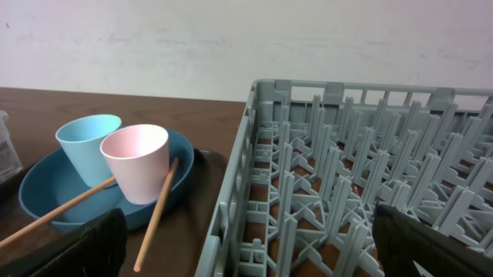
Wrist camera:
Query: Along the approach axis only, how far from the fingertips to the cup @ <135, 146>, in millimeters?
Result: 220
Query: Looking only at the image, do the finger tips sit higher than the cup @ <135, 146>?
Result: no
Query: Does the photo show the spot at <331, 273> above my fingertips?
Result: no
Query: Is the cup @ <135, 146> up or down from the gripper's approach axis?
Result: down
